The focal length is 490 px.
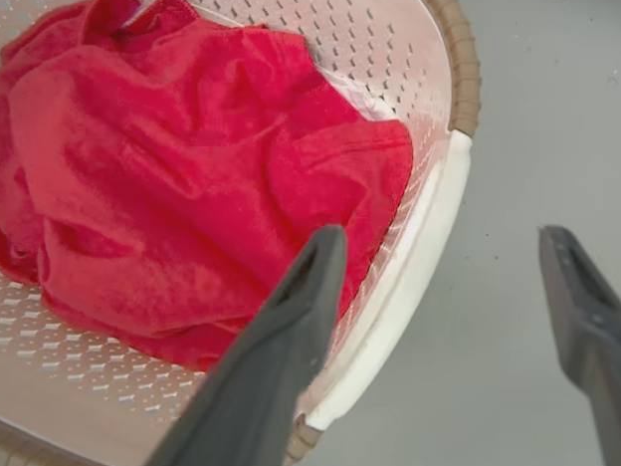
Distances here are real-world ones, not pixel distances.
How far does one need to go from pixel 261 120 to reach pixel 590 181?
241mm

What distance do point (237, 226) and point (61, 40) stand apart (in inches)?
6.90

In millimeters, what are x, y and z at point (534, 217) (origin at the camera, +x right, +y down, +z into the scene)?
(164, -11, 341)

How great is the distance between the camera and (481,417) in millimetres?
340

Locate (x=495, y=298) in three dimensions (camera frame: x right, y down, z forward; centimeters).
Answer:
(13.2, 4.8, 34.3)

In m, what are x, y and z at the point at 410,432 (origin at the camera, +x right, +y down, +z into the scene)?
(0.070, 0.142, 0.349)

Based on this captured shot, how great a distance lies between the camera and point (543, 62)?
0.34 meters

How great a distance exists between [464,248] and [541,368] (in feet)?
0.34

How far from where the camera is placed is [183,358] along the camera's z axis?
337 mm

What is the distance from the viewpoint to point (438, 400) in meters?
0.35

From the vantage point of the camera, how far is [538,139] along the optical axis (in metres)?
0.34

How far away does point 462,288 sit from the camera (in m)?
0.35

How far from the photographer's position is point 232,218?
12.13 inches

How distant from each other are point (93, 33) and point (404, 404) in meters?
0.33

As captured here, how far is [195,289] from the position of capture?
30.7 cm

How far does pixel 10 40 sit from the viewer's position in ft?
1.25

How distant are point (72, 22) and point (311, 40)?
0.527 ft
